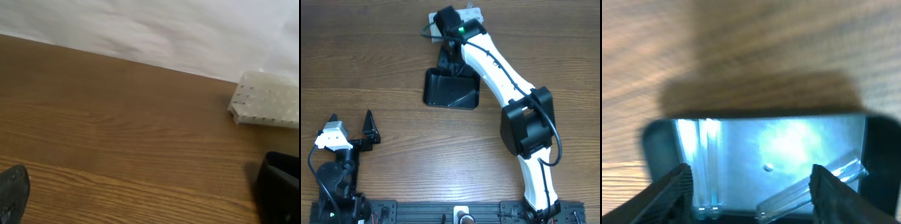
What's the approach distance from the fingertips to the white rack at pixel (279,100)? Give it in cm. Number only. 34.2
To get my fingers lined up with the white rack at pixel (279,100), which way and how far do I move sideways? Give it in cm. 24.0 right
